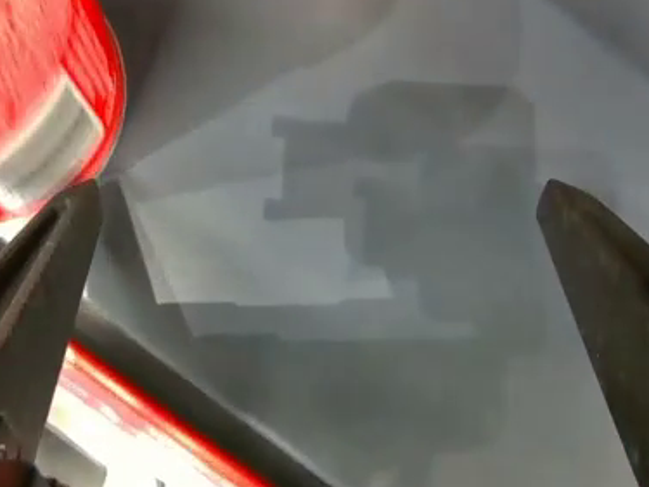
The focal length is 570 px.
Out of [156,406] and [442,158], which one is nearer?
[156,406]

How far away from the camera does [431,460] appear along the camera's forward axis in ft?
0.456

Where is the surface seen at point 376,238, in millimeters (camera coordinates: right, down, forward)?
(13, -1, 143)

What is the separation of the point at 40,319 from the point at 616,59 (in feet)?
0.529

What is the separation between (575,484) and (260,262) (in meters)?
0.093

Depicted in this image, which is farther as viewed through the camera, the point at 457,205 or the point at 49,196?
the point at 457,205

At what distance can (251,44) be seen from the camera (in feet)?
0.467

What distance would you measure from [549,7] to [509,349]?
95mm

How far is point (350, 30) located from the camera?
14.9cm

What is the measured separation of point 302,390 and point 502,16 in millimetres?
113

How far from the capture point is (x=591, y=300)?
110mm

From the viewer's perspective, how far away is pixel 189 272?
0.131 meters

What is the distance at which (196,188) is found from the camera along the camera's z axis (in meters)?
0.134

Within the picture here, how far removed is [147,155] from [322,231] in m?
0.046

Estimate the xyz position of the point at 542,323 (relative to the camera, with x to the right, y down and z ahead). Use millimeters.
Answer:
(55, 20, 150)

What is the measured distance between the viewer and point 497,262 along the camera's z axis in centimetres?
14.9

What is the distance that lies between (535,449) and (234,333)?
7.8cm

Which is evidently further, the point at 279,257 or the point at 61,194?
the point at 279,257

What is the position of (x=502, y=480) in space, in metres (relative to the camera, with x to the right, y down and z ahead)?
(0.042, 0.056, 0.142)

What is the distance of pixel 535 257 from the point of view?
0.152 metres

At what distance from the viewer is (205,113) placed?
0.137 m
